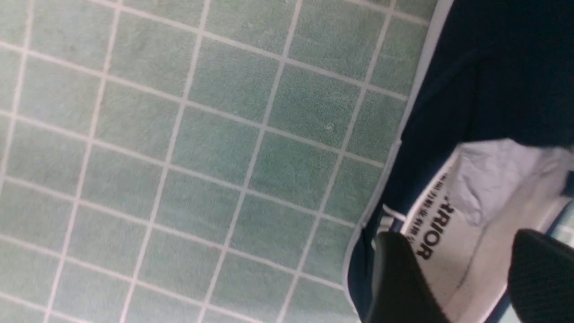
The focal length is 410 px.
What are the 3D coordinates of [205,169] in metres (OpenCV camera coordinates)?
(-0.047, 0.003, 0.235)

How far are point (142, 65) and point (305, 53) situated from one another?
8.9 centimetres

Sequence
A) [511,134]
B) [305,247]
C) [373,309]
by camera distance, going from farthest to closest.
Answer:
1. [305,247]
2. [511,134]
3. [373,309]

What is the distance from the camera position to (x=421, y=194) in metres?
0.216

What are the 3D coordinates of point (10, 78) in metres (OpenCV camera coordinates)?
(-0.155, -0.048, 0.227)

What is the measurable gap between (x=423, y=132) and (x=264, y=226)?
0.339ft

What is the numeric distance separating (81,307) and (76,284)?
1.6 cm

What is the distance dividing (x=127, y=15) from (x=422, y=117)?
166mm

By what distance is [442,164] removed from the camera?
0.213 meters

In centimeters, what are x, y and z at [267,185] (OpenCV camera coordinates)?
(-1.2, 1.2, 23.4)

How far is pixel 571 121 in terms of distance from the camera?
203 mm

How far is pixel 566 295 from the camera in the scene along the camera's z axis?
9.3 centimetres

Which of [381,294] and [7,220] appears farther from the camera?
[7,220]

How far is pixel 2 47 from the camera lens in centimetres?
22.5

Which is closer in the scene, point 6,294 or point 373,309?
point 373,309

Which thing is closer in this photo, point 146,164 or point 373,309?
point 373,309

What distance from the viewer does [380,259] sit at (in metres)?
0.095

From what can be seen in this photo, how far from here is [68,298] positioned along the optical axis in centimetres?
25.4

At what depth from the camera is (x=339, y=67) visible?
216mm

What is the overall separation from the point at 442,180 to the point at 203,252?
5.61 inches

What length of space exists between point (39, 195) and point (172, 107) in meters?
0.097

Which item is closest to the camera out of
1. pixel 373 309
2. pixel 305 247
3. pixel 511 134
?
pixel 373 309

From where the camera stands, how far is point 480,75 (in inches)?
8.11
